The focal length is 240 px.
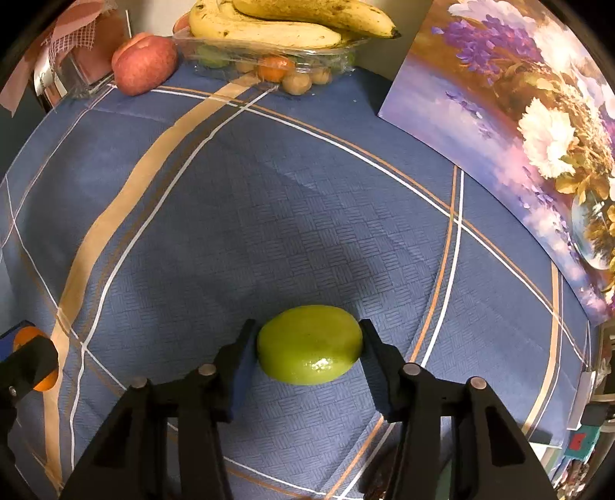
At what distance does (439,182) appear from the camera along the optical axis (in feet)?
0.542

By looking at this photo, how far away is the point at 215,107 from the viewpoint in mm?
157

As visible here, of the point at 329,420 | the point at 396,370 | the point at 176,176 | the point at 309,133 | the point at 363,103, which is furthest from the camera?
the point at 363,103

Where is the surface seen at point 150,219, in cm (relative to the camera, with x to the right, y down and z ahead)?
(-9.9, -2.8, 12.4)

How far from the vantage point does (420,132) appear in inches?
6.73

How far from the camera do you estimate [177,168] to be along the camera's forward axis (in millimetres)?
136

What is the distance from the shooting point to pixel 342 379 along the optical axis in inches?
4.59

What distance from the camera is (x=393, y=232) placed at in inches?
5.65

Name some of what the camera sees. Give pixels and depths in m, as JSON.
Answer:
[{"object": "blue tablecloth", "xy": [315, 200], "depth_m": 0.142}]

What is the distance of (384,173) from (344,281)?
0.088m

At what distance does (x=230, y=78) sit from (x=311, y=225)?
0.605 feet

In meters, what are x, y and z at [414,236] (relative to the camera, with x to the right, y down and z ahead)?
(0.072, -0.018, 0.145)

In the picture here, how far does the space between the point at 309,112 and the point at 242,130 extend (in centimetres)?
5.8

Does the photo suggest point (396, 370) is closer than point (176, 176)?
Yes

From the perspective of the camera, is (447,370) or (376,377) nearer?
(376,377)

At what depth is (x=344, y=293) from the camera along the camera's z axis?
0.423ft

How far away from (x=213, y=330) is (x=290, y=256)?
0.058 meters

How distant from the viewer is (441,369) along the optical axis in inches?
4.87
